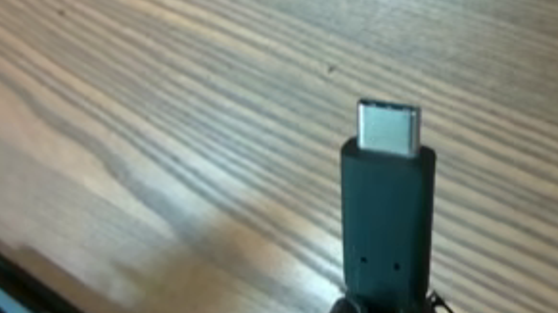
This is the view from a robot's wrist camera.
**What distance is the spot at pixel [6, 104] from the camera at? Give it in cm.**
About 45.9 centimeters

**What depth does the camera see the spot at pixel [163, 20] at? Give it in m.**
About 0.362 meters

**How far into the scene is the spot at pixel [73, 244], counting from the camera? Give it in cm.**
About 44.0 centimeters

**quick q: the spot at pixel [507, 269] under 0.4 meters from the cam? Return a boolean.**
True

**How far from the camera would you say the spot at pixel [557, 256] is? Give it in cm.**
About 25.2 centimeters

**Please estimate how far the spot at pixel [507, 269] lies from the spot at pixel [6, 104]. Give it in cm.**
About 35.3 centimeters

